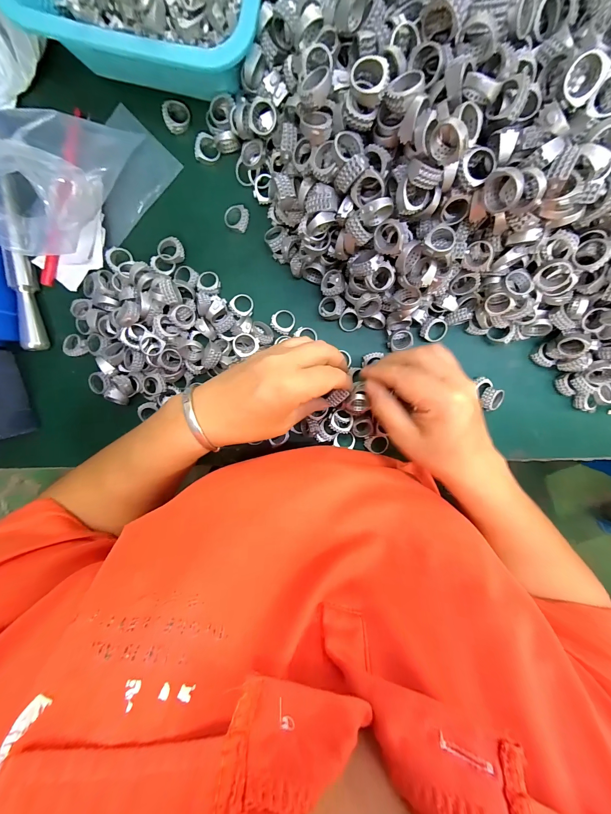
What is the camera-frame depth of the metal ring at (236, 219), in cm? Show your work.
Edges: (240, 204), (240, 233)
True span across the line of sight ≈ 2.9 cm
Span in pixels = 233 - 204 = 29 px
Focal length ≈ 280 px
Distance from the camera = focal length × true span / span in pixels = 280 × 2.9 / 29 = 28.0 cm
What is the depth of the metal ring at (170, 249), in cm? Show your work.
Edges: (156, 251), (184, 251)
True span across the line of sight ≈ 2.8 cm
Span in pixels = 184 - 156 = 28 px
Distance from the camera = focal length × true span / span in pixels = 280 × 2.8 / 28 = 28.0 cm
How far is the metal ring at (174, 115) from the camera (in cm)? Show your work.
Edges: (176, 99), (176, 135)
True span across the line of sight ≈ 3.4 cm
Span in pixels = 135 - 99 = 36 px
Distance from the camera = focal length × true span / span in pixels = 280 × 3.4 / 36 = 26.4 cm
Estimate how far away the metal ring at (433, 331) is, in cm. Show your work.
Edges: (420, 329), (448, 329)
True span across the line of sight ≈ 2.8 cm
Span in pixels = 448 - 420 = 28 px
Distance from the camera = focal length × true span / span in pixels = 280 × 2.8 / 28 = 28.0 cm
